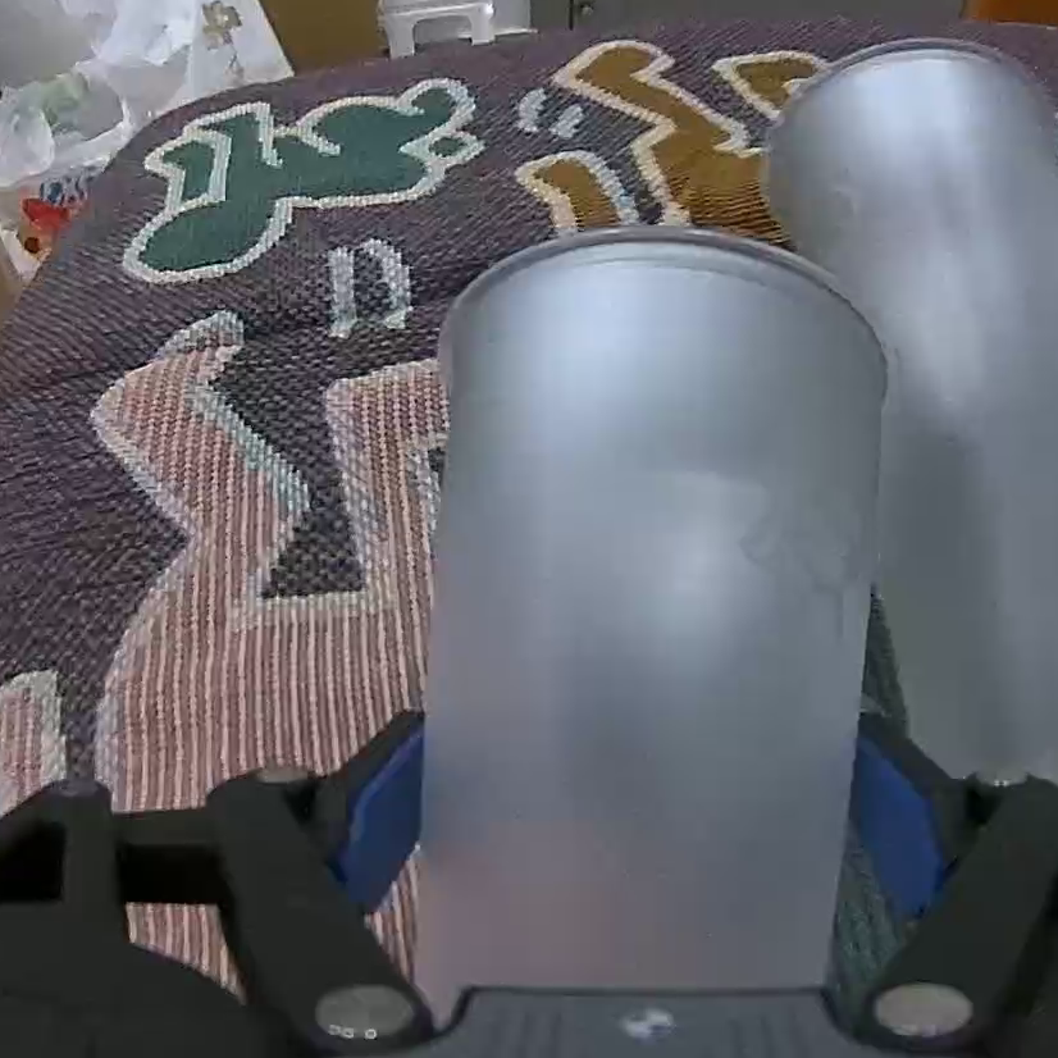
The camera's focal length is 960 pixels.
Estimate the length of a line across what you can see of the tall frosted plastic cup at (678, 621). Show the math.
Physical span ~ 5.9 cm
Edge pixels: (431, 611), (864, 630)
Apparent span = sqrt((864 - 431)**2 + (630 - 611)**2) = 433 px
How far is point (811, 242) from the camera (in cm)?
21.3
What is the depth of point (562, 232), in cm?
26.7
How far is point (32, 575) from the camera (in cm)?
20.3
